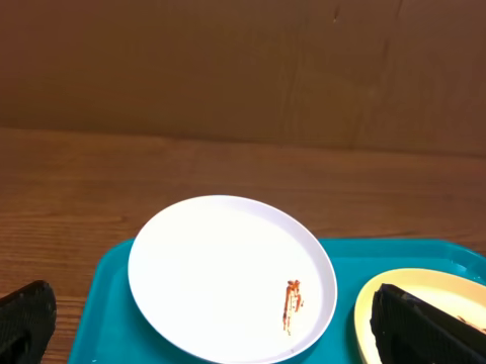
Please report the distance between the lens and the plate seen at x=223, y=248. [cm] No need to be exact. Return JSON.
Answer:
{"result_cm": 35}
